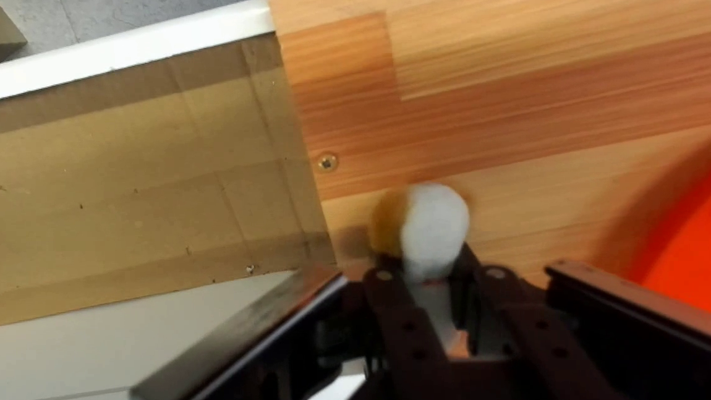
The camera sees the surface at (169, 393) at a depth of three inches.
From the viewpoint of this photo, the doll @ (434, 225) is six inches away.
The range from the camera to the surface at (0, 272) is twelve inches.
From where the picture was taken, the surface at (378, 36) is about six inches away.
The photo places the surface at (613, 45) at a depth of six inches.
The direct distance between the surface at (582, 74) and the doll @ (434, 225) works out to three inches.
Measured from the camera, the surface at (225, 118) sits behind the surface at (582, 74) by four inches.
